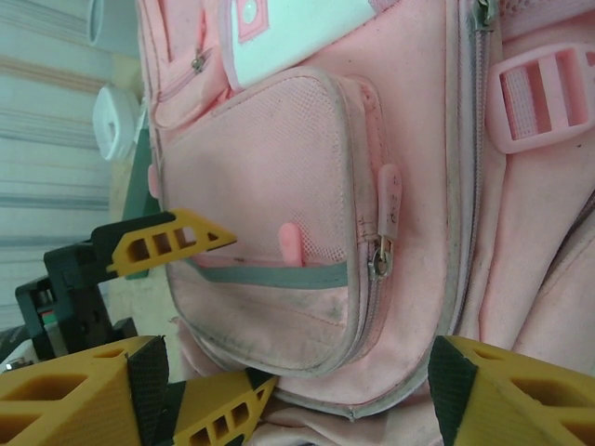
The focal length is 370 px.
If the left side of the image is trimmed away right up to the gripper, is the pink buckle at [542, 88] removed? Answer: No
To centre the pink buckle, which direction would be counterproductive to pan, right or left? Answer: Left
